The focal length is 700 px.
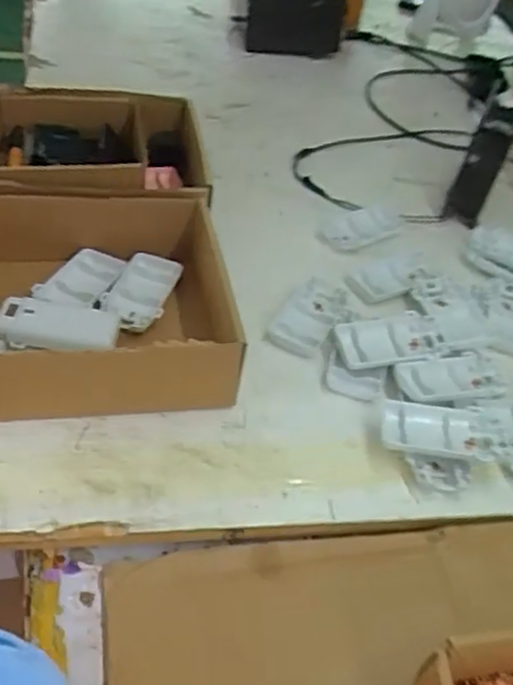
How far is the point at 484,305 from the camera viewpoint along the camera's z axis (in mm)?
655

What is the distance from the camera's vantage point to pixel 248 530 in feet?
1.547

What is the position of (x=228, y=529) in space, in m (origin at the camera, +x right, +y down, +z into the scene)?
(-0.019, 0.126, 0.467)

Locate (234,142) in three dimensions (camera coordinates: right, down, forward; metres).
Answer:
(-0.027, -0.238, 0.844)

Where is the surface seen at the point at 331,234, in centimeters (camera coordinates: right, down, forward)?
(7.6, -10.9, 71.7)

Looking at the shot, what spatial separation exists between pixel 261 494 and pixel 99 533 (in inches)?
4.51

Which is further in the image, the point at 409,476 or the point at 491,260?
the point at 491,260

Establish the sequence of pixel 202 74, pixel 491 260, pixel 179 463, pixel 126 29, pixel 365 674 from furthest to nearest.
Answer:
pixel 126 29
pixel 202 74
pixel 491 260
pixel 179 463
pixel 365 674

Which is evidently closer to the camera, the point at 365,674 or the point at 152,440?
the point at 365,674

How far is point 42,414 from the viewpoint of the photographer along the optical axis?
50.0cm

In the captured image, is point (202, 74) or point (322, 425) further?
point (202, 74)

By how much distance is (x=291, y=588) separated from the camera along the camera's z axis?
1.506 ft

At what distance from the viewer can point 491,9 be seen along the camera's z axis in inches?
47.09

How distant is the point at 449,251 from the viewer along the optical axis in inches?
28.64

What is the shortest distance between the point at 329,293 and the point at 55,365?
28.2 centimetres

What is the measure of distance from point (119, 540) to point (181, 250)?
28.6 cm

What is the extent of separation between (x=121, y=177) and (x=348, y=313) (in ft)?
0.765

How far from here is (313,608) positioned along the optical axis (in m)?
0.452

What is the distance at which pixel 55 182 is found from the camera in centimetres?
59.9

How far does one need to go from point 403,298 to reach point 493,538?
9.71 inches

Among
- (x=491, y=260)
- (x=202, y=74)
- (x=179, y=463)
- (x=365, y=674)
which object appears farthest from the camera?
(x=202, y=74)

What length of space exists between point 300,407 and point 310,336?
76 millimetres

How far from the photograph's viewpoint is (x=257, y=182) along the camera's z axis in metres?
0.775
